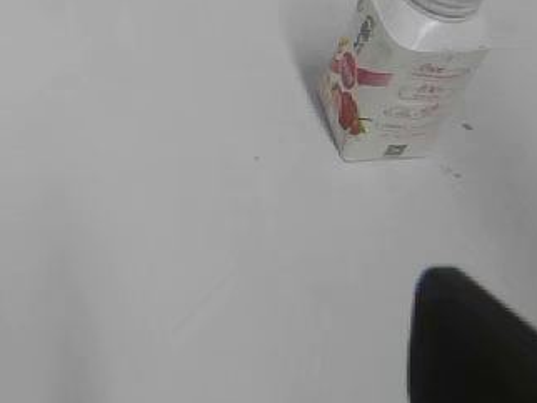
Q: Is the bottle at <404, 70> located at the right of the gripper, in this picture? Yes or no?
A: yes
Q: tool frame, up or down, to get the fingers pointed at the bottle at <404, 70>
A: down
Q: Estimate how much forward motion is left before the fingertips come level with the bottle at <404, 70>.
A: roughly 253 millimetres
